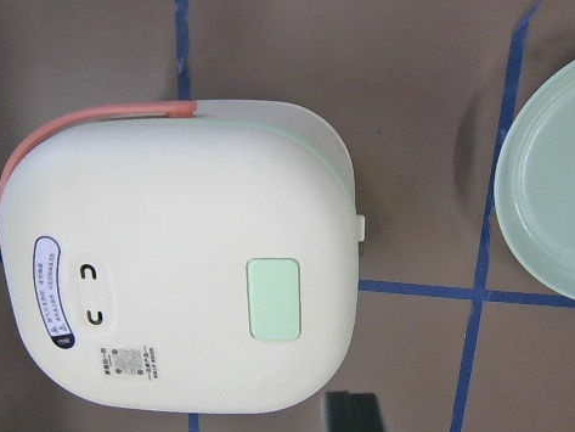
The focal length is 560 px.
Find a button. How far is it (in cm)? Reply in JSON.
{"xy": [276, 297], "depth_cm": 27.5}
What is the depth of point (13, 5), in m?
0.426
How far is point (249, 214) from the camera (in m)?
0.264
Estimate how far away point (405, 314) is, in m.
0.475
